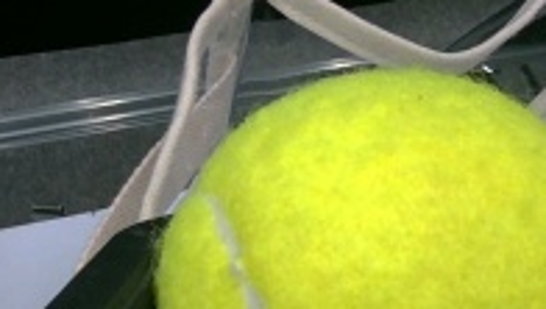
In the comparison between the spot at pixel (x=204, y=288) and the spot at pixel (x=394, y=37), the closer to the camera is the spot at pixel (x=204, y=288).
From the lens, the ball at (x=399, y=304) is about 6 centimetres away.
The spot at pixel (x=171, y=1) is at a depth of 136 centimetres.
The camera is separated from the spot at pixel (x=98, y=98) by 133 centimetres.
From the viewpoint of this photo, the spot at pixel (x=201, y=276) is 7 centimetres away.
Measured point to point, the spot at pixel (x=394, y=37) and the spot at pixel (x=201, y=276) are 13 centimetres apart.
